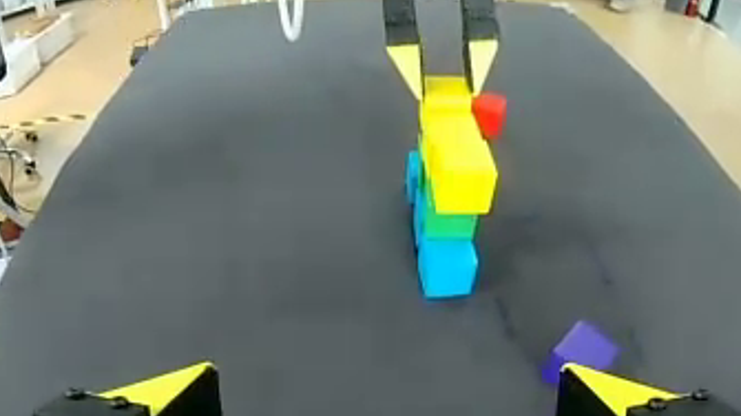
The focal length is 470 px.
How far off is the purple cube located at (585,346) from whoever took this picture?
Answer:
Looks like 23.2 cm.
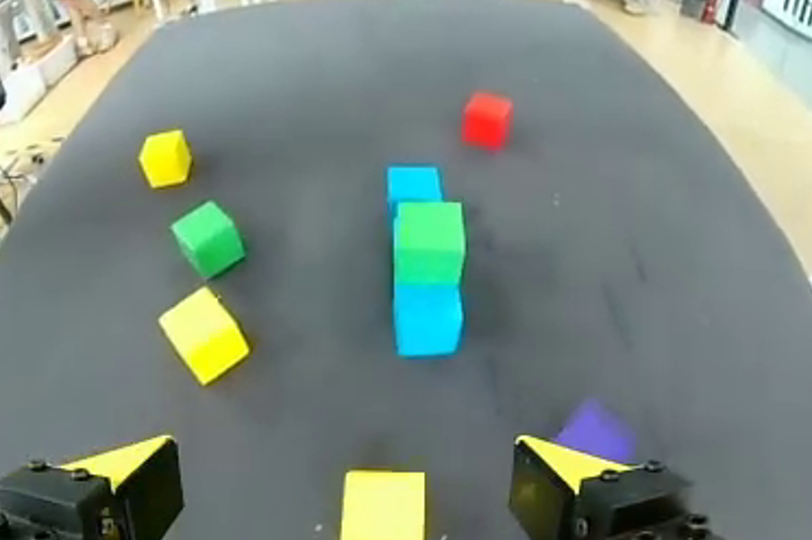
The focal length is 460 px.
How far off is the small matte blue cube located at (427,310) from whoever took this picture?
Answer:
Looks like 21.2 cm.
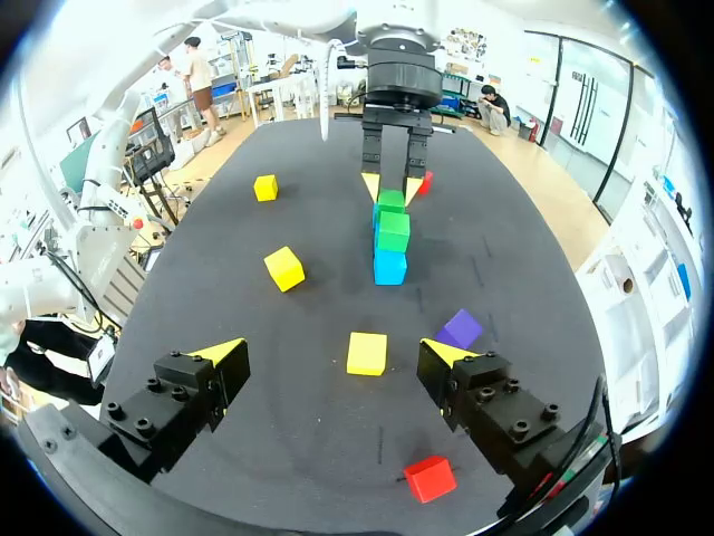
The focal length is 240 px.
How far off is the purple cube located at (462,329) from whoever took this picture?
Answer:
Looks like 18.4 cm.
